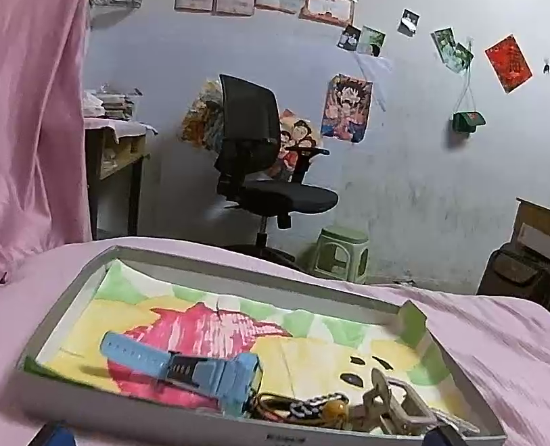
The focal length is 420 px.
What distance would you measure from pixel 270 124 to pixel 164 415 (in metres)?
1.96

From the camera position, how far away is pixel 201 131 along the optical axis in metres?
2.13

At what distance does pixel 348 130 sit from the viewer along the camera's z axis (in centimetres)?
227.5

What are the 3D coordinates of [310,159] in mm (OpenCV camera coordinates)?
(196, -350, 2272)

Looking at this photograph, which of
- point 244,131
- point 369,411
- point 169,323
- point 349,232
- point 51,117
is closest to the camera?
point 369,411

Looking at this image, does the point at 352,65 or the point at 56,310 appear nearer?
the point at 56,310

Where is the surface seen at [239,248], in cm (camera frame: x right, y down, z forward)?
(-18.2, 13.1, 215.7)

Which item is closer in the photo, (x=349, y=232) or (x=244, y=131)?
(x=244, y=131)

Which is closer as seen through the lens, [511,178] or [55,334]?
[55,334]

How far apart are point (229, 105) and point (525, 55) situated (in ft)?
6.92

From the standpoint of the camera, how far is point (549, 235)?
1477 mm

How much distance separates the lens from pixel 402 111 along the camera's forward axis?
7.545ft

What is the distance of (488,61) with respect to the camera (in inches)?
91.25

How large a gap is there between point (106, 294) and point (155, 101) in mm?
1875

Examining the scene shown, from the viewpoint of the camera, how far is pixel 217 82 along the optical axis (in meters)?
2.10

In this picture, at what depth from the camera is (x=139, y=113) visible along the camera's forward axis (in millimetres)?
2045

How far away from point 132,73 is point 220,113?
517 mm

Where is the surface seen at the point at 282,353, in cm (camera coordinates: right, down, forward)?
(0.7, 11.5, 35.9)

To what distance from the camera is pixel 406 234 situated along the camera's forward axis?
2464 millimetres

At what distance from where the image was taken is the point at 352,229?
2.32m

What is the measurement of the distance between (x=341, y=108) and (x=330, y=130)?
0.14m

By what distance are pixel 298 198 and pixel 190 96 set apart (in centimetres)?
84.1

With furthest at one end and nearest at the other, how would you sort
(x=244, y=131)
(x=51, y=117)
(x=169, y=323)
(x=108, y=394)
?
1. (x=244, y=131)
2. (x=51, y=117)
3. (x=169, y=323)
4. (x=108, y=394)
